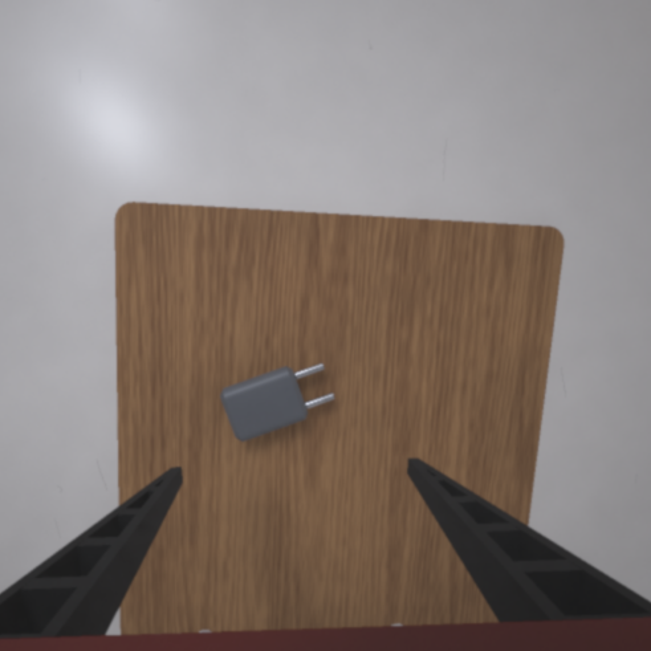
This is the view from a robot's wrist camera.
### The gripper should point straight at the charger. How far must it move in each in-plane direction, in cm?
left by 1.4 cm, up by 1.8 cm

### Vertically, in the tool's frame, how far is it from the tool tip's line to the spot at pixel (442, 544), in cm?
down by 8.4 cm

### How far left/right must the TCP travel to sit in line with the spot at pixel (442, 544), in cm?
right by 9.9 cm

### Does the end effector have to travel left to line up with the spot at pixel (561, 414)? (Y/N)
N

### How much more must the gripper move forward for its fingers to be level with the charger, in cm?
4.6 cm

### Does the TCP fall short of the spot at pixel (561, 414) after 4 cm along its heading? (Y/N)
Y

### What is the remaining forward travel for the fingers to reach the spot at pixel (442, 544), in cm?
6.1 cm

